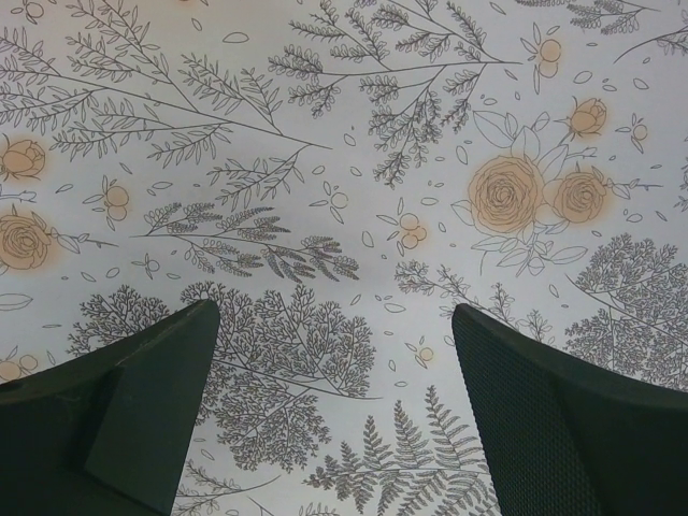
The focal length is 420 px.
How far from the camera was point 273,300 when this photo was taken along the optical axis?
8.47 inches

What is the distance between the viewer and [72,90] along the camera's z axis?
0.190 meters

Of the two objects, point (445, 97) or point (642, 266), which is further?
point (642, 266)

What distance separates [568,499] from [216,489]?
8.17 inches

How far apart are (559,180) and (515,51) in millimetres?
67

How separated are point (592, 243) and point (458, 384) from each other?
0.342ft

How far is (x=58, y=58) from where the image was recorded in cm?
18.8

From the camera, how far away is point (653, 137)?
0.214m

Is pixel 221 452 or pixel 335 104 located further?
pixel 221 452

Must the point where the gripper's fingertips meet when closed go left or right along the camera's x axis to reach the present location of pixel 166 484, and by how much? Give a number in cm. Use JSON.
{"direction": "left", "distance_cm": 4.2}

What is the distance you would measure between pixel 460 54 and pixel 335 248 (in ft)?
0.364

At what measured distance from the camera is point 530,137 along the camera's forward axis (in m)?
0.210

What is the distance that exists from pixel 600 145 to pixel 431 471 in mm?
198

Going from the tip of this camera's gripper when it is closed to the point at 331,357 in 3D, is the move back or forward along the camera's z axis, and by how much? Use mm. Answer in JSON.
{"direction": "forward", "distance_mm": 73}

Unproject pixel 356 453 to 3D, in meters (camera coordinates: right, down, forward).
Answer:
(0.012, 0.107, 0.234)

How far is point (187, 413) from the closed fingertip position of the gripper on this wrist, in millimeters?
56

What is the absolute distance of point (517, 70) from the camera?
0.203 meters

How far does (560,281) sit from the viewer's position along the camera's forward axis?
22.5 centimetres

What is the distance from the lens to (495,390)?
10.9 cm

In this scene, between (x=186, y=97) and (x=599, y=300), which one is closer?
(x=186, y=97)

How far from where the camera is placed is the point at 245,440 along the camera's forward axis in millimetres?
228

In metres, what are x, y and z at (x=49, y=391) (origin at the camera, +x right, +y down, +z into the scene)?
(-0.048, 0.022, 0.070)

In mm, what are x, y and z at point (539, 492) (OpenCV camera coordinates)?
(42, 47, 86)

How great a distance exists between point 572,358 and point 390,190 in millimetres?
132

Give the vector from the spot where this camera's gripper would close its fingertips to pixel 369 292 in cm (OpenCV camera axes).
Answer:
(1.9, -0.2, 6.9)
